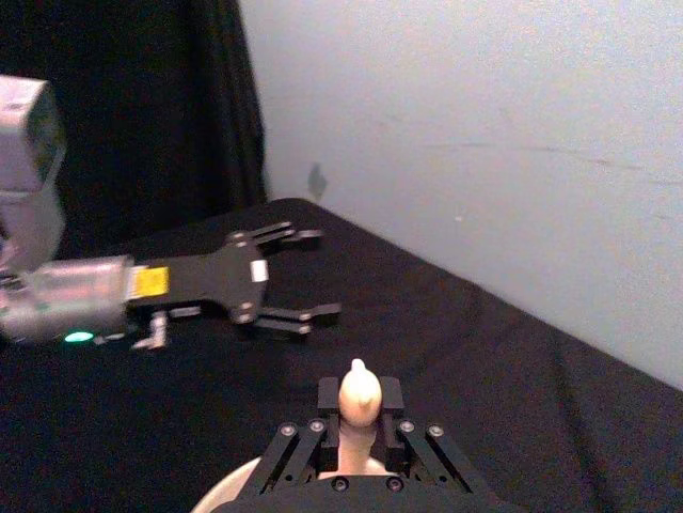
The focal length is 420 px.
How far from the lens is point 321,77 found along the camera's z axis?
0.655 metres

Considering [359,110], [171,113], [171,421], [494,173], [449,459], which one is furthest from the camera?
[171,113]

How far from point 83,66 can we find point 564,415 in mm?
875

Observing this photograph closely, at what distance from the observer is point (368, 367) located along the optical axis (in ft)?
1.331

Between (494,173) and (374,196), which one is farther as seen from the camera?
(374,196)

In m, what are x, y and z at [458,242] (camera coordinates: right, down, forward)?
(0.149, -0.019, 0.525)

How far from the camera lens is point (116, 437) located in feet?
1.148

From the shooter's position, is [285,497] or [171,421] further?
[171,421]

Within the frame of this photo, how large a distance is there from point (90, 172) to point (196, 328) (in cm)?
50.3

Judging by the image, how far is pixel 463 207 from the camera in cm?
50.1

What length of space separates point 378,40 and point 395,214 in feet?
0.756

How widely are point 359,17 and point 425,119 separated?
167 mm

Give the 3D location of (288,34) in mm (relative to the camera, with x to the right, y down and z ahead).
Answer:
(-84, -367, 691)

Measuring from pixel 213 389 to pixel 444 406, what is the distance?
21.0 cm

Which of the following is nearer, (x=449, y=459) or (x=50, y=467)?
(x=449, y=459)

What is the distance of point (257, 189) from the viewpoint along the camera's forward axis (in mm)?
948

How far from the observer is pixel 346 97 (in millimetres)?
621

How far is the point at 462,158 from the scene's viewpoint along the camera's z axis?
47.9cm

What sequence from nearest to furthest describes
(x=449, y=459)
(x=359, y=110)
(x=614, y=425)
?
(x=449, y=459) < (x=614, y=425) < (x=359, y=110)

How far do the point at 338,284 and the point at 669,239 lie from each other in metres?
0.341

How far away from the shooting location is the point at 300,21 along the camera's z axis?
0.650 meters

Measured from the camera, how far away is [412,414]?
350 millimetres

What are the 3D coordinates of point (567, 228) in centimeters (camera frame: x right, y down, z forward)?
(21.8, -2.7, 39.9)
